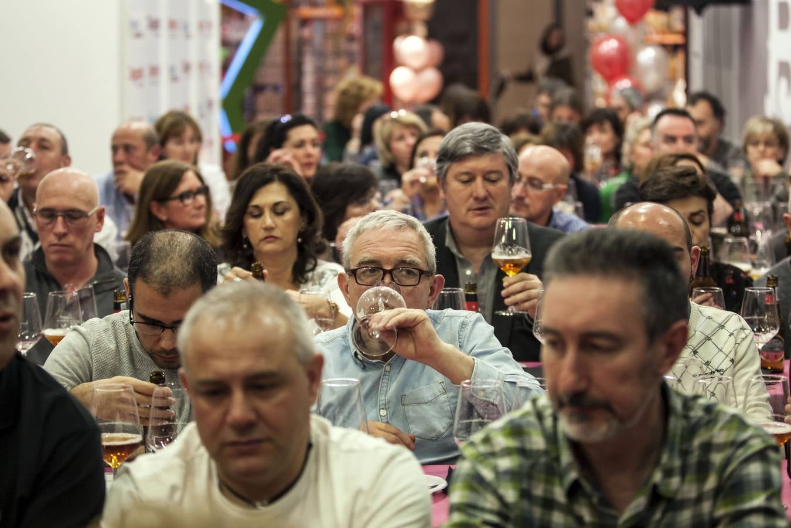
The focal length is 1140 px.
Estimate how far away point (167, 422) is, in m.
2.721
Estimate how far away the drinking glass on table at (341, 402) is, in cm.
244.7
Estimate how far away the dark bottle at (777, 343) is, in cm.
421.5
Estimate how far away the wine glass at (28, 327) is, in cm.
416.4
